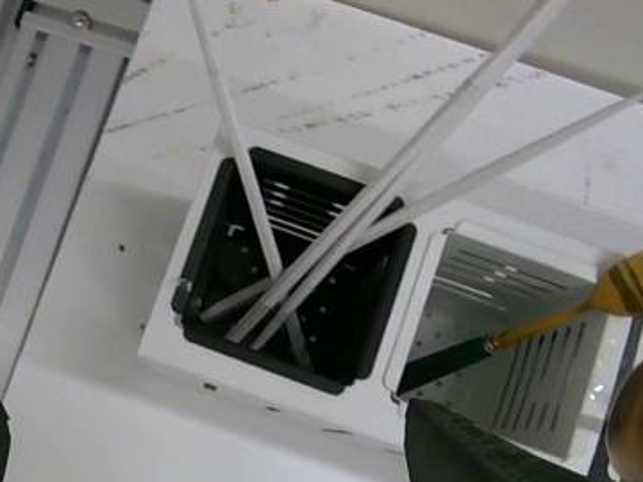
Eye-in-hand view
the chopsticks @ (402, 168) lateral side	right
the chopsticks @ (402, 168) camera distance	10.5 inches
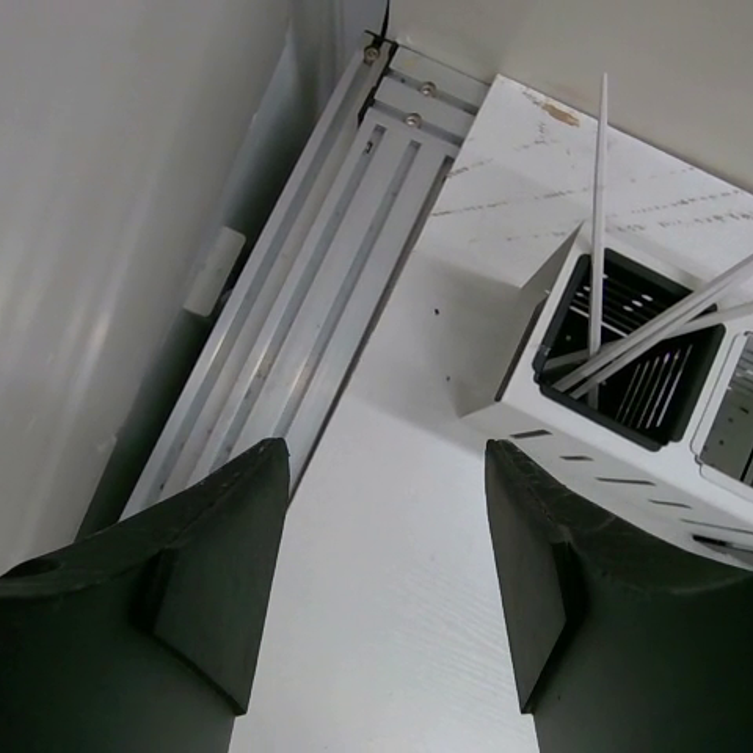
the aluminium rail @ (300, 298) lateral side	left
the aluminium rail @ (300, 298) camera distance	18.0 inches
